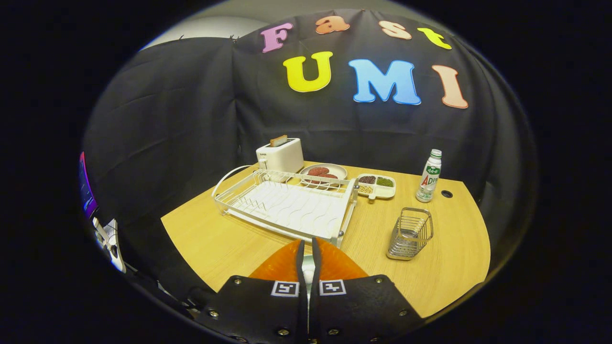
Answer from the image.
Prompt: Which lies at a shorter distance from the camera: the dish rack near (x=287, y=203) or the basket near (x=409, y=233)?
Response: basket

Prompt: I want to know how far the plate near (x=340, y=172) is from the white toaster near (x=281, y=155). I need it in millimetres. No need to be exact. Number only.
Response: 268

Prompt: Is the distance from the camera to the plate near (x=340, y=172) smaller than the distance from the camera to the bottle near (x=429, y=175)?
Response: No

Prompt: camera to the table near (x=206, y=239) distance pls
I need it in millimetres. No need to be exact. Number only.
Response: 343

Prompt: Is the white toaster near (x=281, y=155) at a shallower depth than the spot at pixel (x=295, y=223)?
Response: No

Prompt: Could you tell me how far apart the table near (x=206, y=239) and the basket near (x=409, y=233) really are? I need it in millimetres. No need to be exact. Number only.
Response: 542

Prompt: Judging from the image, how far is the dish rack near (x=287, y=203) from the spot at pixel (x=188, y=198)? I need it in millimetres. No need to be exact. Number only.
Response: 767

